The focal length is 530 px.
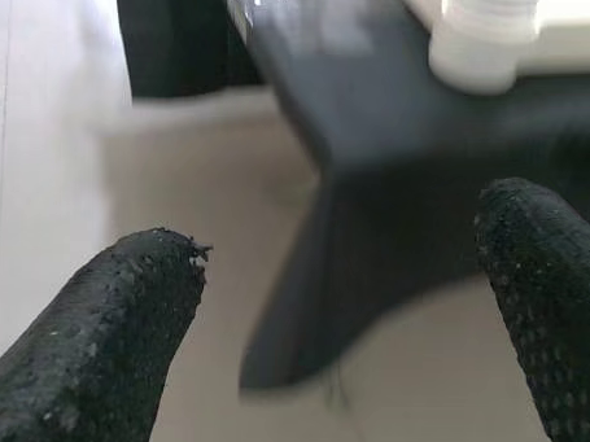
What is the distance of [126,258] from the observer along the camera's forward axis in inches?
3.21

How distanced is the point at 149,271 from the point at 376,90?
240 mm

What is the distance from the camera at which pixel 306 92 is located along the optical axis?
29.5cm

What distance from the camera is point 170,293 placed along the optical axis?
90 mm

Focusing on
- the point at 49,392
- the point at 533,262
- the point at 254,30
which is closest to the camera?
the point at 49,392

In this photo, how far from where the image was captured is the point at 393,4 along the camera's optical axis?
37.5 cm

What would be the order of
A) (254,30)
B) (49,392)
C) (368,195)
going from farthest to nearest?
(254,30) → (368,195) → (49,392)

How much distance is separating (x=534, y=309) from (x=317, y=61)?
26.1 cm

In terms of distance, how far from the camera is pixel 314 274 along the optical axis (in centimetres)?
26.9

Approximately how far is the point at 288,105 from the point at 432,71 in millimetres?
91

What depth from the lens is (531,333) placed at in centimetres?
8.0

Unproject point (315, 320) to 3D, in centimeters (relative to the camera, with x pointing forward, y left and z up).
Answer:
(27.8, -1.1, -5.2)

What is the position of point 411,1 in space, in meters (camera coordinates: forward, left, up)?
(0.373, -0.085, 0.158)

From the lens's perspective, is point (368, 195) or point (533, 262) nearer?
point (533, 262)

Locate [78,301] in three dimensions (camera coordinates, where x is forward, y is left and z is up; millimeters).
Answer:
(71, 29, -11)

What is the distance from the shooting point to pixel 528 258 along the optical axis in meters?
0.083

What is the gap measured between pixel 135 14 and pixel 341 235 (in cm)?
87.4

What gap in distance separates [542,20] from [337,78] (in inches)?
4.80

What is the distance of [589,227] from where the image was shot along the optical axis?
3.20 inches

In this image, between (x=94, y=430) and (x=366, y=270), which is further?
(x=366, y=270)

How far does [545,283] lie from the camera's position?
78mm

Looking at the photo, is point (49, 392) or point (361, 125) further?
point (361, 125)
